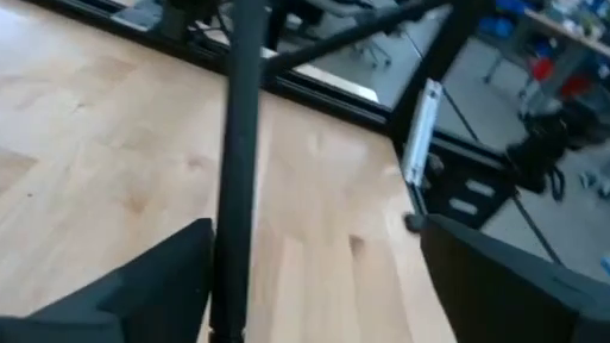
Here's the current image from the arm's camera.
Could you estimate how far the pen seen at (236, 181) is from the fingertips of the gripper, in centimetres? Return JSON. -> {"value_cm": 2.9}
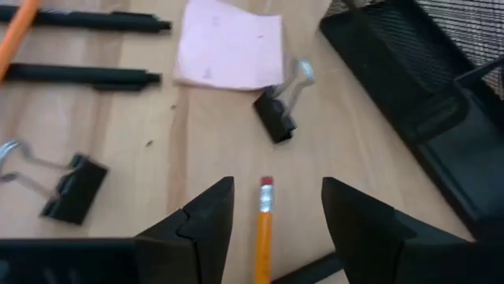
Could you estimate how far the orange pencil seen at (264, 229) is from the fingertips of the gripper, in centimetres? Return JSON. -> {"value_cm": 3.7}
